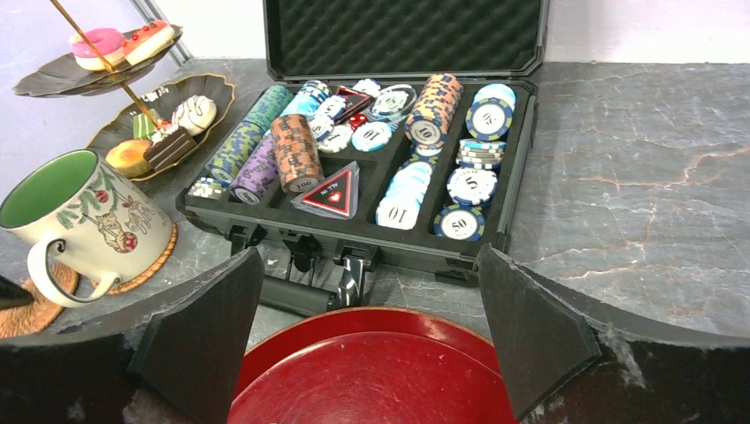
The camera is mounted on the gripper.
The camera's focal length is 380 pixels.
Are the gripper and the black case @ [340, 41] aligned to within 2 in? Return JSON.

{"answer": false}

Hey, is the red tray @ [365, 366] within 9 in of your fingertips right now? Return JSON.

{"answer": true}

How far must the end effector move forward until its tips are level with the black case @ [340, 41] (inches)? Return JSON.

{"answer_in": 14.6}

